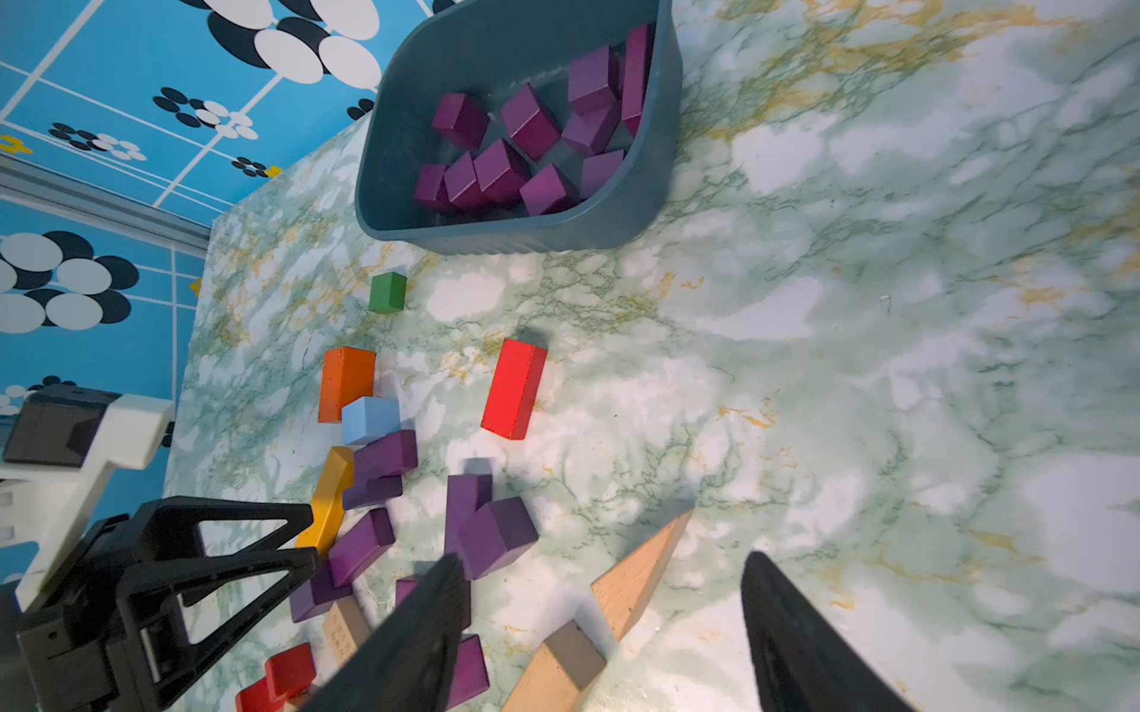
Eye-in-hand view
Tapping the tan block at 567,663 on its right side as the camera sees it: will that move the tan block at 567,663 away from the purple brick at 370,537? no
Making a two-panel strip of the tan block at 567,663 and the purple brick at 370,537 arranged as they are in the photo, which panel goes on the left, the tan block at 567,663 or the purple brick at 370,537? the purple brick
